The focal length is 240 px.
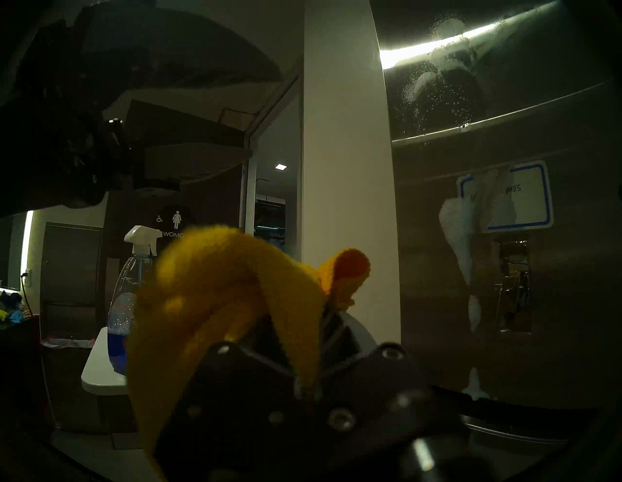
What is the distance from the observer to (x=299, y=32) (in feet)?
4.379

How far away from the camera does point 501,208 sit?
0.193m

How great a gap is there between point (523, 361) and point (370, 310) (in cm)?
22.5

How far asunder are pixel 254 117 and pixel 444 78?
184.7cm

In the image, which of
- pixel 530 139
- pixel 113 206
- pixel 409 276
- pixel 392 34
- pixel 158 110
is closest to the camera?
pixel 530 139

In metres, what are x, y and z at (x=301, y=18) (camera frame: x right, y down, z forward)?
(-0.036, -1.349, 1.244)

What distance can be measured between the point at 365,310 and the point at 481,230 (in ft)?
0.731

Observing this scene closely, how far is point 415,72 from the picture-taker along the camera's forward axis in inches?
10.90

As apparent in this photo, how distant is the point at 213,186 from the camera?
1.756m

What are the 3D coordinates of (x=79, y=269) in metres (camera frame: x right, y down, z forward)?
(-1.525, 0.203, 1.338)

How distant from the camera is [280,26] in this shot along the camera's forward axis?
130.7 centimetres

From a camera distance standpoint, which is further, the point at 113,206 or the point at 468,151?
the point at 113,206

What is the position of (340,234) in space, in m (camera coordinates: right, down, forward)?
(0.064, -0.010, 0.455)

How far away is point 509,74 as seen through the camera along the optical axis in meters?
0.179

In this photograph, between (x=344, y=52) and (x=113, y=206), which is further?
(x=113, y=206)

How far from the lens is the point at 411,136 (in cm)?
28.0

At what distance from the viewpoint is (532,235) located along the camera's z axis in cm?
16.9

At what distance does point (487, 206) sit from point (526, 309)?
0.099 metres

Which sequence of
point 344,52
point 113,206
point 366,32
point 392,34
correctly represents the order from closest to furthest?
point 392,34 → point 366,32 → point 344,52 → point 113,206

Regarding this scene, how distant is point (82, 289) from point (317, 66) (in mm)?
1885

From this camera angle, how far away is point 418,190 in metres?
0.269

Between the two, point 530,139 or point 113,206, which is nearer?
point 530,139

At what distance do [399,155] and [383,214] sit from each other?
0.099m
